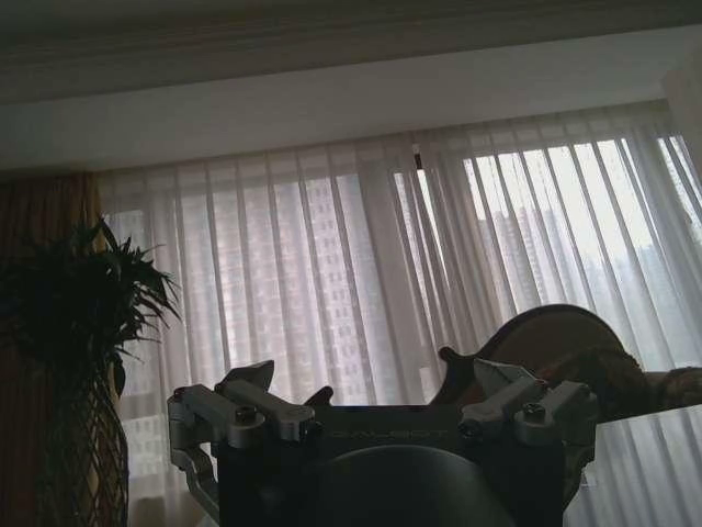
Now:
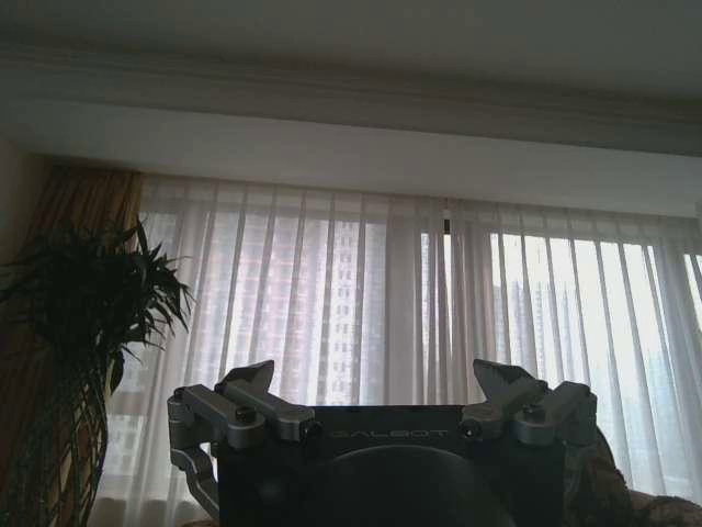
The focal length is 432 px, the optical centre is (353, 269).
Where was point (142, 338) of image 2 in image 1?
[134, 336]
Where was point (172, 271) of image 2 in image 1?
[149, 262]
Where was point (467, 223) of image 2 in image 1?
[438, 154]
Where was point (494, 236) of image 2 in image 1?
[467, 163]
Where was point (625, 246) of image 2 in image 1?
[599, 144]
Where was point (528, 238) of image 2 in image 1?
[501, 158]
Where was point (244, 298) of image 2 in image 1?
[230, 277]
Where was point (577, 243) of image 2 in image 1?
[551, 151]
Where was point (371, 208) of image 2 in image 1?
[338, 158]
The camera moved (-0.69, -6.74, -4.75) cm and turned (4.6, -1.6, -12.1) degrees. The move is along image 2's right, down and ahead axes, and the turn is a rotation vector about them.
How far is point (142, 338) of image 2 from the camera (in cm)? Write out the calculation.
Same point in image 1: (134, 336)
Lens distortion: small
With the camera's turn undone = (134, 336) rotated by (-4.6, 1.6, 12.1) degrees = (134, 324)
Parallax in y = 324 - 338 = -14 px
Pixels from centre = 324 - 269 = 55 px
Depth = (focal length * move down - pixels from centre * move ahead) / parallax = (432 * (-6.74) - 55 * (-4.75)) / (-14) = (-2911.68 - (-261.25)) / (-14) = -2650.43 / (-14) = 189.3 cm
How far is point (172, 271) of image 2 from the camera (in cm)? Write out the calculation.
Same point in image 1: (149, 262)
Lens distortion: small
With the camera's turn undone = (149, 262) rotated by (-4.6, 1.6, 12.1) degrees = (166, 256)
Parallax in y = 256 - 271 = -15 px
Pixels from centre = 256 - 269 = -13 px
Depth = (focal length * move down - pixels from centre * move ahead) / parallax = (432 * (-6.74) - (-13) * (-4.75)) / (-15) = (-2911.68 - 61.75) / (-15) = -2973.43 / (-15) = 198.2 cm
